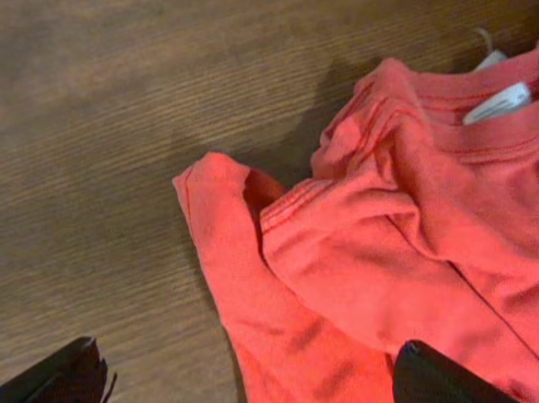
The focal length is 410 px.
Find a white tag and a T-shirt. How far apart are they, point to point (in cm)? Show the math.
White tag: at (511, 99), depth ≈ 21.8 cm
T-shirt: at (461, 236), depth ≈ 18.0 cm
Gap across the image ≈ 8.5 cm
Depth gap = 21.8 − 18.0 = 3.8 cm
Straight-line distance = √(gap across the image² + depth gap²) = √(8.5² + 3.8²) = 9.3 cm
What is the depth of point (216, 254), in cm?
18.4
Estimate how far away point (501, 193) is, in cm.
20.8
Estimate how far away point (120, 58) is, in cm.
23.2
